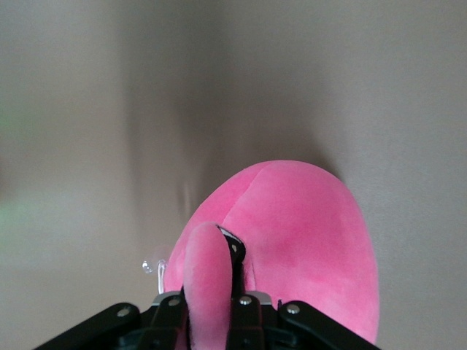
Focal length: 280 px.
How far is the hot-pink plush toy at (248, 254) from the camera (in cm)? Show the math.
Real size ~ 14.3 cm
Endpoints: (169, 258), (371, 249)
Size in pixels = sqrt((371 - 169)**2 + (258 - 249)**2) = 202 px
Depth = focal length * real size / size in pixels = 280 * 14.3 / 202 = 19.8 cm
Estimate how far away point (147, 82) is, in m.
0.323
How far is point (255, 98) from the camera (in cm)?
28.9
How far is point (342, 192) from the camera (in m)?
0.211
